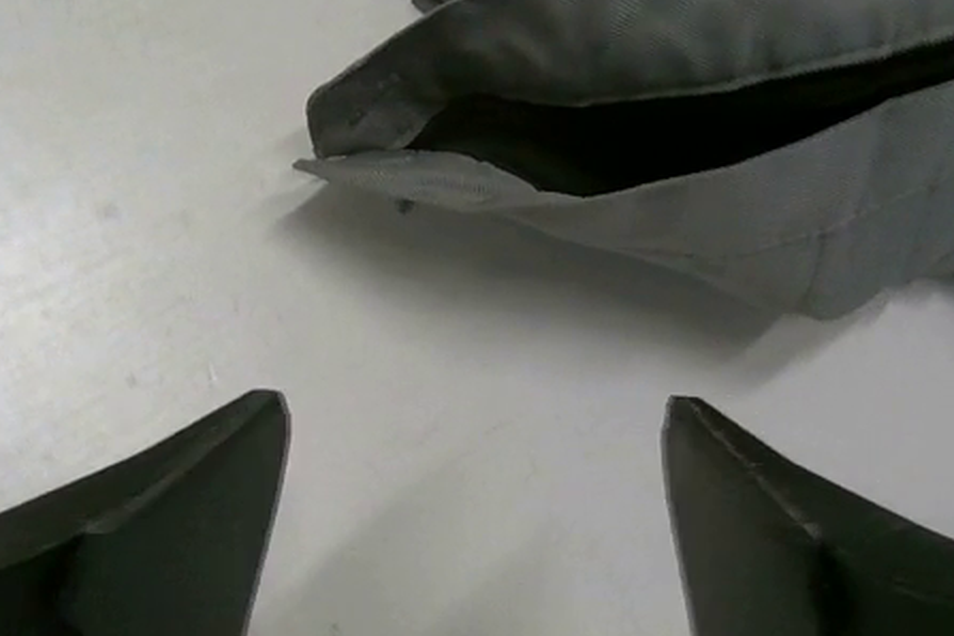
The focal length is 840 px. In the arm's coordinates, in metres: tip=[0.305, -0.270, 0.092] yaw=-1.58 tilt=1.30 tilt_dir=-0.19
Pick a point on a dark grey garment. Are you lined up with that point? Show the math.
Dark grey garment: at (780, 75)
Where the gripper would land, going straight down: (308, 480)
Error right in the picture ≈ 0.089 m
Error up in the picture ≈ 0.104 m
Picture right, in the arm's axes = (cos(yaw), sin(yaw)) = (cos(-1.58), sin(-1.58)) = (-0.009, -1.000)
Picture up, in the arm's axes = (-sin(yaw), cos(yaw)) = (1.000, -0.009)
Move = error right · picture right + error up · picture up = 0.089 · (-0.009, -1.000) + 0.104 · (1.000, -0.009) = (0.103, -0.090) m
Goal = tip + move = (0.305, -0.270) + (0.103, -0.090) = (0.408, -0.360) m
Length of the move = √(0.103² + (-0.090)²) = 0.137 m
Lined up (within 0.02 m)? 0.137 ≥ 0.02, so no
